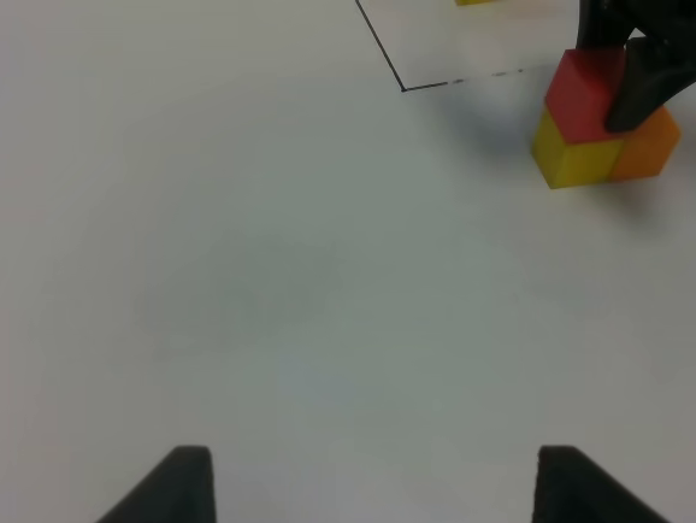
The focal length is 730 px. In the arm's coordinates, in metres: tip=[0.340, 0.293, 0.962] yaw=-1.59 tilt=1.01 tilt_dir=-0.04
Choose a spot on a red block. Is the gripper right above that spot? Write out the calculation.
Red block: at (588, 77)
Spot straight below the gripper: below the picture
Offset right in the picture ≈ 0.136 m
Offset up in the picture ≈ 0.298 m
Picture right, in the arm's axes = (cos(yaw), sin(yaw)) = (cos(-1.59), sin(-1.59)) = (-0.019, -1.000)
Picture up, in the arm's axes = (-sin(yaw), cos(yaw)) = (1.000, -0.019)
Move = offset right × picture right + offset up × picture up = 0.136 × (-0.019, -1.000) + 0.298 × (1.000, -0.019) = (0.295, -0.142) m
Target = tip + move = (0.340, 0.293) + (0.295, -0.142) = (0.635, 0.151) m
Length of the move = √(0.295² + (-0.142)²) = 0.327 m
Lined up (within 0.02 m)? 0.327 ≥ 0.02, so no
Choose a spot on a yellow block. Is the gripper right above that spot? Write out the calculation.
Yellow block: at (585, 163)
Spot straight below the gripper: below the picture
Offset right in the picture ≈ 0.149 m
Offset up in the picture ≈ 0.282 m
Picture right, in the arm's axes = (cos(yaw), sin(yaw)) = (cos(-1.59), sin(-1.59)) = (-0.019, -1.000)
Picture up, in the arm's axes = (-sin(yaw), cos(yaw)) = (1.000, -0.019)
Move = offset right × picture right + offset up × picture up = 0.149 × (-0.019, -1.000) + 0.282 × (1.000, -0.019) = (0.279, -0.154) m
Target = tip + move = (0.340, 0.293) + (0.279, -0.154) = (0.619, 0.139) m
Length of the move = √(0.279² + (-0.154)²) = 0.319 m
Lined up (within 0.02 m)? 0.319 ≥ 0.02, so no
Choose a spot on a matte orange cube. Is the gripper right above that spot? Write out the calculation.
Matte orange cube: at (649, 145)
Spot straight below the gripper: below the picture
Offset right in the picture ≈ 0.186 m
Offset up in the picture ≈ 0.288 m
Picture right, in the arm's axes = (cos(yaw), sin(yaw)) = (cos(-1.59), sin(-1.59)) = (-0.019, -1.000)
Picture up, in the arm's axes = (-sin(yaw), cos(yaw)) = (1.000, -0.019)
Move = offset right × picture right + offset up × picture up = 0.186 × (-0.019, -1.000) + 0.288 × (1.000, -0.019) = (0.284, -0.191) m
Target = tip + move = (0.340, 0.293) + (0.284, -0.191) = (0.624, 0.102) m
Length of the move = √(0.284² + (-0.191)²) = 0.342 m
Lined up (within 0.02 m)? 0.342 ≥ 0.02, so no
